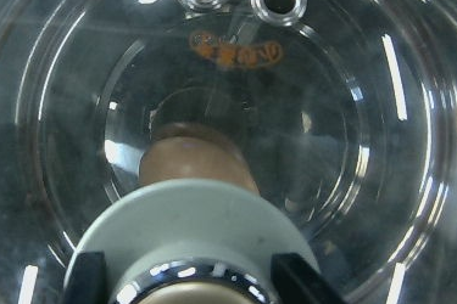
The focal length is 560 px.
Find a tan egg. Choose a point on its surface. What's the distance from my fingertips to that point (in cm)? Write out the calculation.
Where the fingertips would meet: at (189, 281), depth: about 16.0 cm
Tan egg: at (174, 158), depth: about 25.7 cm
Ahead = object depth - fingertip depth = 25.7 - 16.0 = 9.7 cm
Right of the fingertips: about 0.0 cm
Down from the fingertips: about -2.0 cm
Straight-line distance = sqrt(ahead^2 + right^2 + down^2) = sqrt(9.7^2 + 0.0^2 + (-2.0)^2) = 9.9 cm
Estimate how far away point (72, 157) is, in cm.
27.0
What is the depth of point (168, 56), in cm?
26.2
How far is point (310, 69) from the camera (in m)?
0.253
